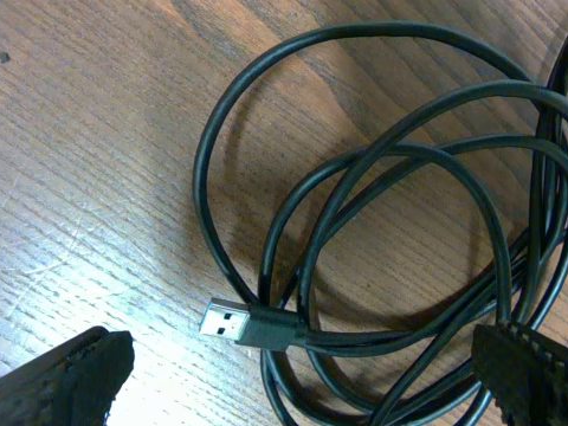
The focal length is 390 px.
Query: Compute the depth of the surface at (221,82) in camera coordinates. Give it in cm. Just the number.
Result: 15
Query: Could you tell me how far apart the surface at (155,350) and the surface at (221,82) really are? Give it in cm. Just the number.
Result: 11
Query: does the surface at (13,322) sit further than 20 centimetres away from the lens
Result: no
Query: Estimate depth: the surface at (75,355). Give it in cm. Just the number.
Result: 8
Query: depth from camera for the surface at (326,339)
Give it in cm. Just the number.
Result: 15
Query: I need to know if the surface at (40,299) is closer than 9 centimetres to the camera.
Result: no
